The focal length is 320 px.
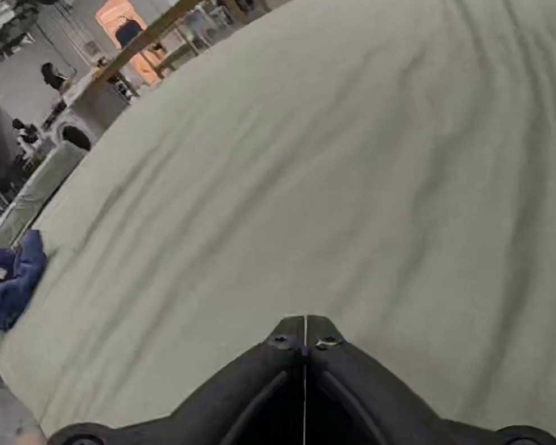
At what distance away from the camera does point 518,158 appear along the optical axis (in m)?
0.12

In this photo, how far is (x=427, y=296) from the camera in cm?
11.0

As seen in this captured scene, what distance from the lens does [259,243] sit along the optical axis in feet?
0.60

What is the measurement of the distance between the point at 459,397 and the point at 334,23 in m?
0.47

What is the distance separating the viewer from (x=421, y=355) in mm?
98

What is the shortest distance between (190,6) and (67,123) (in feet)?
5.37

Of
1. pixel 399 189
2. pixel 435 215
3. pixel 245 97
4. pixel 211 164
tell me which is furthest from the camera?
pixel 245 97

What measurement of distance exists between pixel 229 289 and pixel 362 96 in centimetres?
16.9

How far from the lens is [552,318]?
76mm

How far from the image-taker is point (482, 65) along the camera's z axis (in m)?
0.17

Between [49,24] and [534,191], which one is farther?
[49,24]

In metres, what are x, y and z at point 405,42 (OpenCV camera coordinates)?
(0.116, -0.164, 0.245)

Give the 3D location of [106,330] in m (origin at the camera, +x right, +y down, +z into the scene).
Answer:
(-0.132, 0.085, 0.218)

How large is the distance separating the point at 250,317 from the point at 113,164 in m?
0.58

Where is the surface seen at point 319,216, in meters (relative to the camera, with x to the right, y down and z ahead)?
(0.022, -0.003, 0.171)

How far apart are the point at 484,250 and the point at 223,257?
0.472 ft

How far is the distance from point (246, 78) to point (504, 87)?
0.37 metres

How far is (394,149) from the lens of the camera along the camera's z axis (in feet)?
0.56

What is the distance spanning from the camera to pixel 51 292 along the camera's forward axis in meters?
0.35

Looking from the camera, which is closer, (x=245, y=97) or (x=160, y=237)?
(x=160, y=237)

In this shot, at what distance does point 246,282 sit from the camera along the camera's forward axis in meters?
0.17

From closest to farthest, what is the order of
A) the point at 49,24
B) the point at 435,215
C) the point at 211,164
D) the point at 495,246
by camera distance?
the point at 495,246, the point at 435,215, the point at 211,164, the point at 49,24

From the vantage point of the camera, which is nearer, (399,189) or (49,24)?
(399,189)
